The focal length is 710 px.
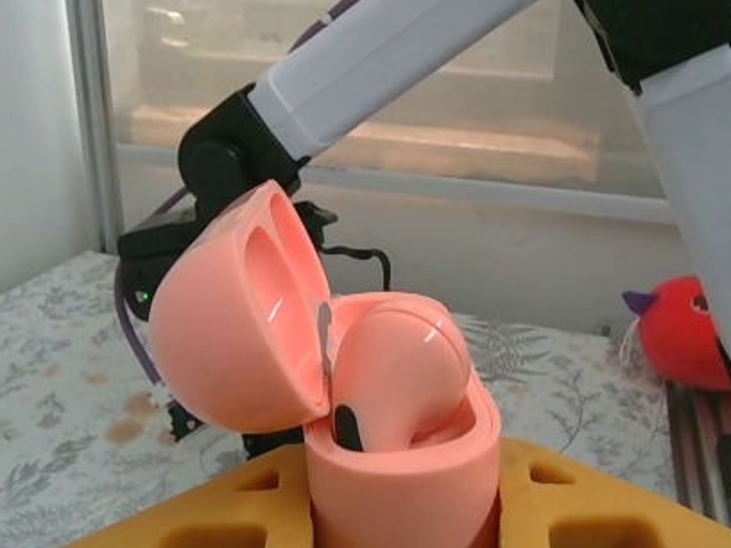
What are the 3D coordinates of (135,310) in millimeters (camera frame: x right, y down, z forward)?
(-149, 23, 464)

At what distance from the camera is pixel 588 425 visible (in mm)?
587

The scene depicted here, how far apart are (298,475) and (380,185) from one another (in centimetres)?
78.1

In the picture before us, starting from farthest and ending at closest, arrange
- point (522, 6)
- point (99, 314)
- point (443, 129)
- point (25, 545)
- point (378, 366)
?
1. point (443, 129)
2. point (99, 314)
3. point (25, 545)
4. point (522, 6)
5. point (378, 366)

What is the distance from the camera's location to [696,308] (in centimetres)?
60.2

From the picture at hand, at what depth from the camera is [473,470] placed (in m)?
0.070

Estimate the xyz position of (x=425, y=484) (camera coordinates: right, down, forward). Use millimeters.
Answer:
(6, 20, 67)

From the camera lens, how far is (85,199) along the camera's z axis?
0.942 meters

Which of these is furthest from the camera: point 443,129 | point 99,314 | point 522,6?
point 443,129

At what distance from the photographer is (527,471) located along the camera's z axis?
0.084 metres

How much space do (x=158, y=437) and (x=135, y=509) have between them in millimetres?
79

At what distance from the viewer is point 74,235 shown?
94.1 cm

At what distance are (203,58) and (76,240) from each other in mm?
300

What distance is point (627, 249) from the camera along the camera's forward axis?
800 mm

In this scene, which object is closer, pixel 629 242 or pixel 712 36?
pixel 712 36

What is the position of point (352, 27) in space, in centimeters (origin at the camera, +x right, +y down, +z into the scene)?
(-0.7, -13.3, 37.1)

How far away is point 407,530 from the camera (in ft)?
0.227

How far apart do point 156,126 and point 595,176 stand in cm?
55.6

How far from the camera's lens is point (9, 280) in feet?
2.803

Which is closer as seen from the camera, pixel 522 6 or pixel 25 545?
pixel 522 6

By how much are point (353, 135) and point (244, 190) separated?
0.478 meters

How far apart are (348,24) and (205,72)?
0.546 metres

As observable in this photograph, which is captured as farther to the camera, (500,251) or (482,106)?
(500,251)
